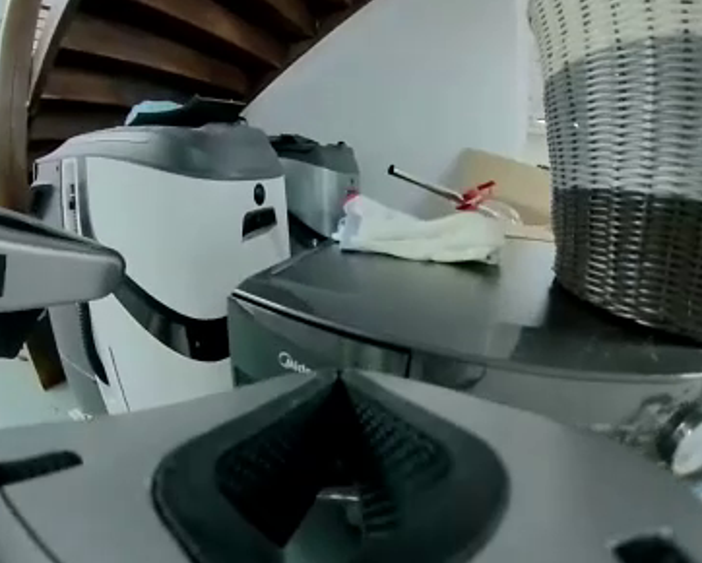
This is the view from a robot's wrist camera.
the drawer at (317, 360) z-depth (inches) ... 10.6
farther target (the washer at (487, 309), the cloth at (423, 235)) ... cloth
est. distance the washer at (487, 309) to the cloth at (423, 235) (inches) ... 8.0
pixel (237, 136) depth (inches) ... 22.4
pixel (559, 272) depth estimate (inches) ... 13.9
